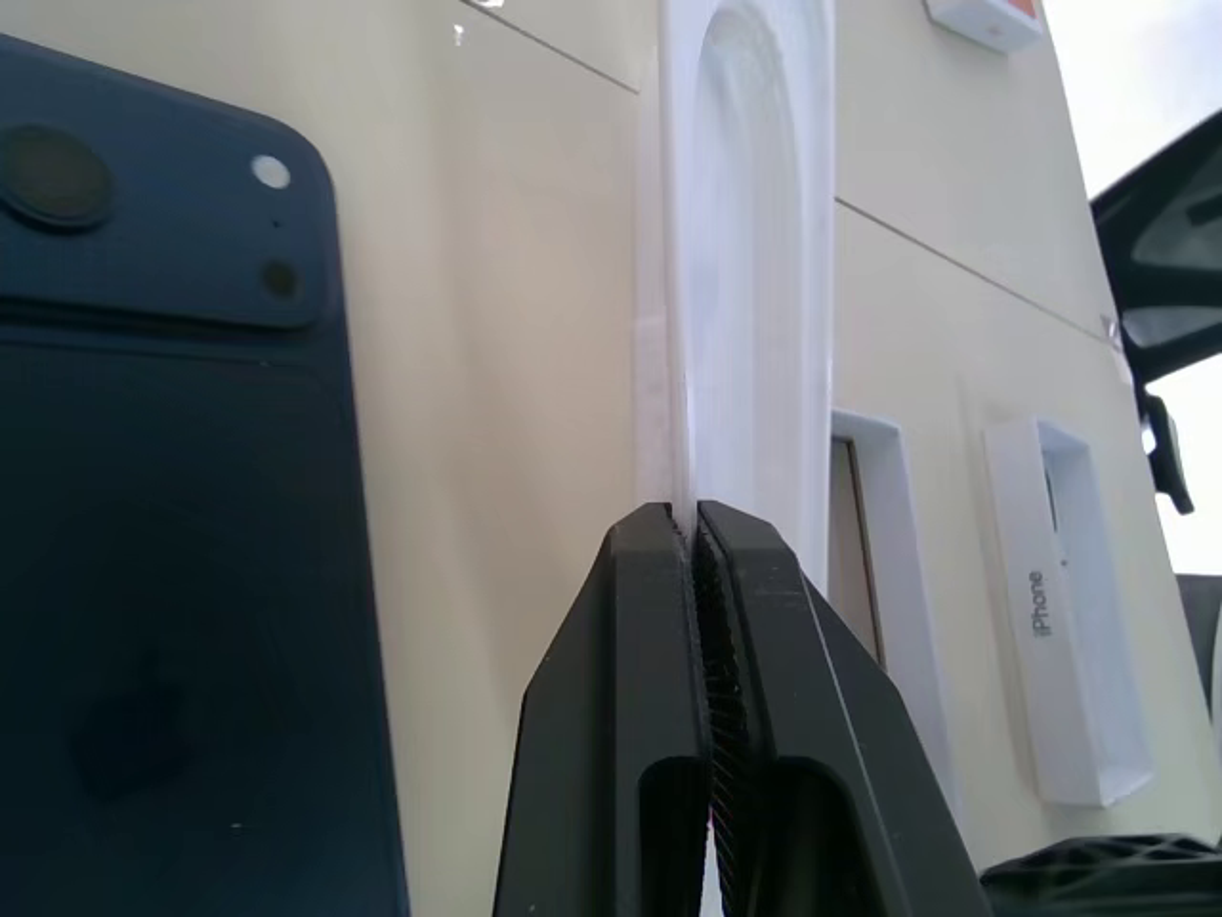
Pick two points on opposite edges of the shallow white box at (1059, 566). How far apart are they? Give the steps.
Actual size ~ 17.3 cm
Edges: (1034, 419), (1100, 805)
Size in pixels = sqrt((1100 - 1034)**2 + (805 - 419)**2) = 392 px
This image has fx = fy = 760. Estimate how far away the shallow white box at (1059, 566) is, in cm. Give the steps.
Distance from the camera = focal length * actual size / size in pixels = 760 * 17.3 / 392 = 33.5 cm
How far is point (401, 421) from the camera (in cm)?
16.6
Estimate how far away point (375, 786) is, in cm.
13.6
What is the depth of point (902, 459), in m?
0.29
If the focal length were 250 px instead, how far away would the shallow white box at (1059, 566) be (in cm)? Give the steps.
Distance from the camera = focal length * actual size / size in pixels = 250 * 17.3 / 392 = 11.0 cm
